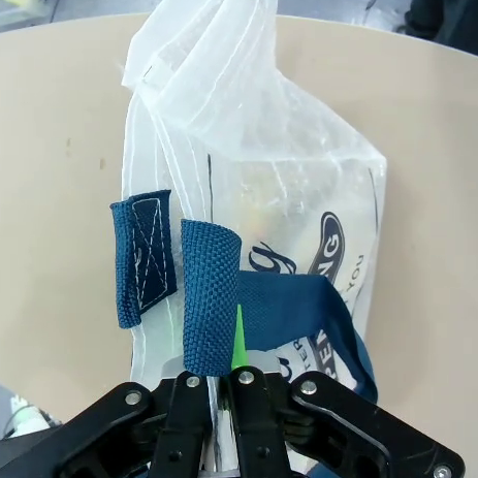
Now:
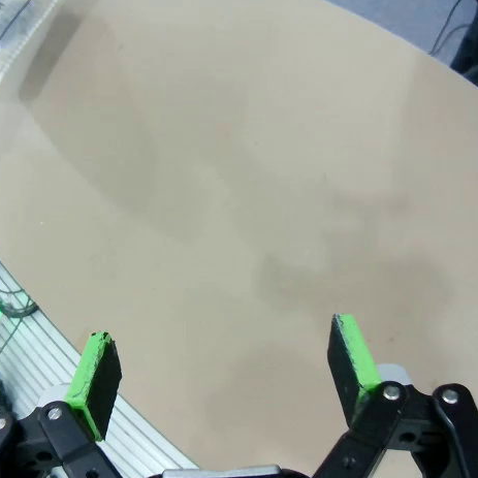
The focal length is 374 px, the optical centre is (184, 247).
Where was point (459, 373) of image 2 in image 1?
out of view
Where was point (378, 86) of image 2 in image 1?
[429, 115]
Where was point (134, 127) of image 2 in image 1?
hidden
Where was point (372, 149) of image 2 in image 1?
[447, 194]
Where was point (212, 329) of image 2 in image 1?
hidden
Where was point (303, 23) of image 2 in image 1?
[314, 62]
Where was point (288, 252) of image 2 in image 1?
[396, 336]
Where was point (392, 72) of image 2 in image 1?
[437, 91]
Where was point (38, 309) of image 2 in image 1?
hidden
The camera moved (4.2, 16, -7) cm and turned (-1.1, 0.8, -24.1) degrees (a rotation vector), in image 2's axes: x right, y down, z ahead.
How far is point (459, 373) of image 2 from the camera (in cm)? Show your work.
In image 1: out of view, so can't triangulate
Depth by eye ≈ 32.3 cm
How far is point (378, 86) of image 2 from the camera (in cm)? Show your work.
In image 1: (429, 115)
Lens distortion: too large to triangulate
Depth by eye ≈ 36.3 cm
